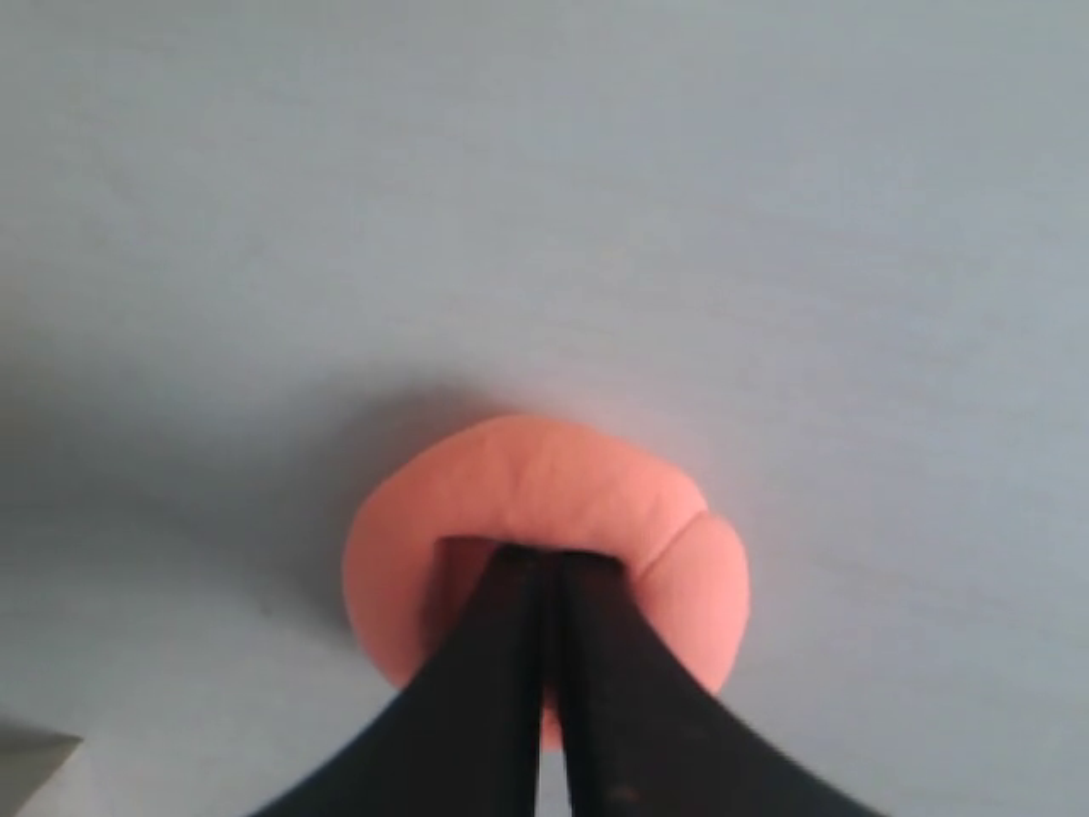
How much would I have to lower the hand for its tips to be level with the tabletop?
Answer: 19 mm
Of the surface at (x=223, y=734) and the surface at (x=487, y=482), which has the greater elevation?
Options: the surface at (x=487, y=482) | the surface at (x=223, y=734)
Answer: the surface at (x=487, y=482)
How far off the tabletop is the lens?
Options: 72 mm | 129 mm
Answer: 129 mm
